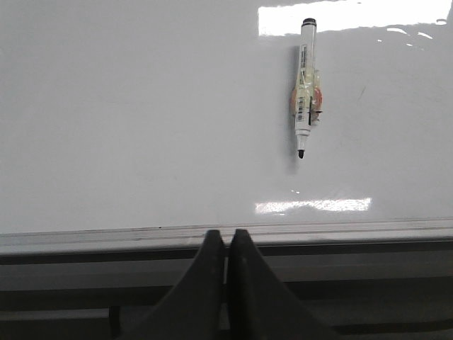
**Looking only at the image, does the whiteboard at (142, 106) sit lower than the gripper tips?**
no

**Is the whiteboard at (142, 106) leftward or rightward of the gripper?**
left

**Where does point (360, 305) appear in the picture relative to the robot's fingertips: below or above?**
below

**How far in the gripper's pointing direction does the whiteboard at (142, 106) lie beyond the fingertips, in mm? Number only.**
249

